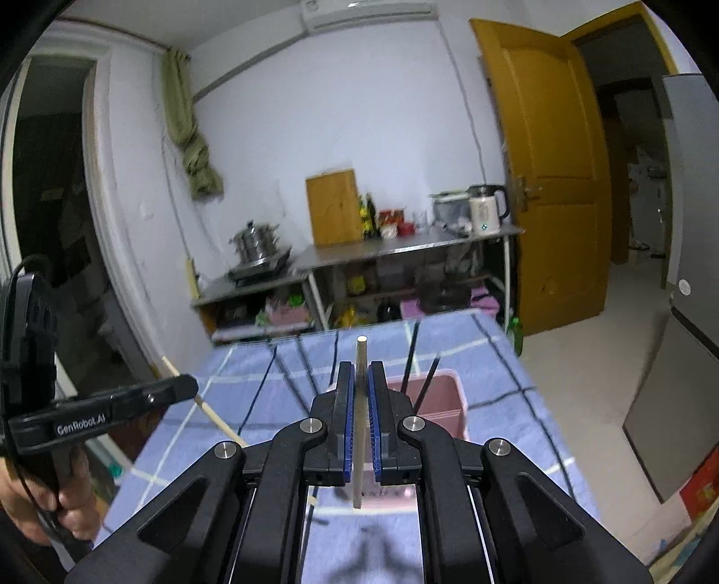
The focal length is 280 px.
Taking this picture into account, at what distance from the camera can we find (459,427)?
25.5 centimetres

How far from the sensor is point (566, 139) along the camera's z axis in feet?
3.32

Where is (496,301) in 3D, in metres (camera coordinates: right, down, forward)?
(0.768, -0.005, 1.392)

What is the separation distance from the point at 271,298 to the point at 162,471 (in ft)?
3.90

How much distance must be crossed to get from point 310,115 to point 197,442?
68.12 inches

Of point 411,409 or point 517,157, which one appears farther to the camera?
point 517,157

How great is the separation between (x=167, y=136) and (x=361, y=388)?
1.90 m

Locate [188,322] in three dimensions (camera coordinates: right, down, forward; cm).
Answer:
(-95.4, 11.2, 136.1)

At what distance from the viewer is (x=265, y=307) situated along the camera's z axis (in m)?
1.47

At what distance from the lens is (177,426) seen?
1.513 ft

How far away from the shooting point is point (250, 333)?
1479 mm

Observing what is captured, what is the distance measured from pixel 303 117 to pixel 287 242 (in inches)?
32.73

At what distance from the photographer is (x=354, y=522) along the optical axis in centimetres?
26.1

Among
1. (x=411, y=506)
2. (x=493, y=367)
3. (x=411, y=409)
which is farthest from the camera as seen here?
(x=493, y=367)

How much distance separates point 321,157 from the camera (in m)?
1.51

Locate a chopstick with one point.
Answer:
(361, 422)

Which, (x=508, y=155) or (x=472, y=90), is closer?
(x=508, y=155)

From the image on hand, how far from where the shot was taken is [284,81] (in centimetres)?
130.0
